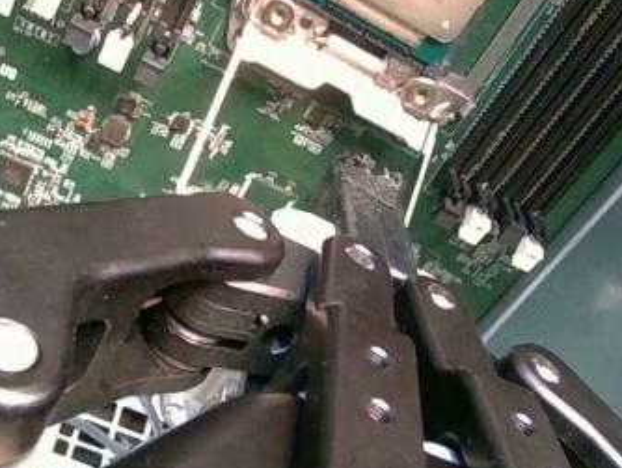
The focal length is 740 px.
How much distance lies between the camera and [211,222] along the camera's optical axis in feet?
0.36

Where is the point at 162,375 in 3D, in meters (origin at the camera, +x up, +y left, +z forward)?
(-0.021, 0.022, 0.108)

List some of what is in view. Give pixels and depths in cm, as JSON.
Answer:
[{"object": "silvery cpu cover", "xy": [341, 47], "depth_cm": 20.3}]

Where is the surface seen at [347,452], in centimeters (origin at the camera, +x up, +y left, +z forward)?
(-2.2, -0.4, 7.4)

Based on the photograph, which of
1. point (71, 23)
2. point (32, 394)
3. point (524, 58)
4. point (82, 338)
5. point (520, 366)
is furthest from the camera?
point (524, 58)

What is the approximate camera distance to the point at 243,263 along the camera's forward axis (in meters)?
0.11

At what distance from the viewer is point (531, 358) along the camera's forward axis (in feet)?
0.40

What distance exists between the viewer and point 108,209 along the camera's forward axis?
99 mm

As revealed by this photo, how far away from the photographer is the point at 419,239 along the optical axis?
0.24 m

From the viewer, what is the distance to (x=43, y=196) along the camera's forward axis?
9.24 inches

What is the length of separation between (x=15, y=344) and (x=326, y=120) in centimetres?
16.2

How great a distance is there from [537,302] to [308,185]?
0.08 m

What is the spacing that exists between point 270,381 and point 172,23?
0.13m

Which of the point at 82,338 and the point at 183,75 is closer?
the point at 82,338

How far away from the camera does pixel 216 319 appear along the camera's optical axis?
109 mm

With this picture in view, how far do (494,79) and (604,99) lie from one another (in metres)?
0.03

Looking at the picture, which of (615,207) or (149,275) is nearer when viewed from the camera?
(149,275)

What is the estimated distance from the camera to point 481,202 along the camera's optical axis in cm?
22.3
